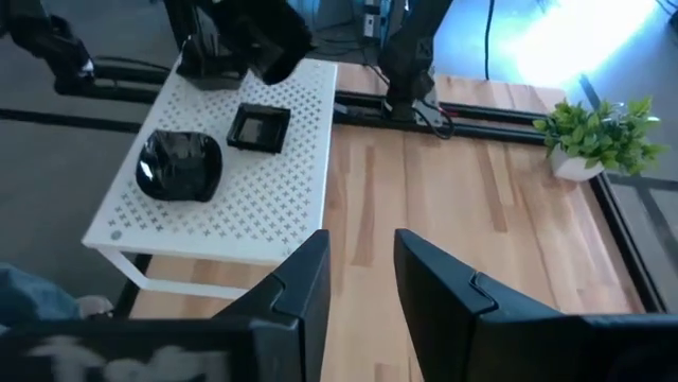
[request] For a two-finger grasp, how wide is the small black square mini plate at pixel 257,132? Tell me briefly.
[reply] That'd be about 6.3 centimetres.
[request] For a two-finger grasp, how wide is the glossy dark mini shaped plate at pixel 180,157? Tell me briefly.
[reply] That'd be about 8.5 centimetres.
[request] distance from camera to the small black square mini plate at pixel 257,132? Tell me briefly.
[reply] Depth: 40.8 centimetres.
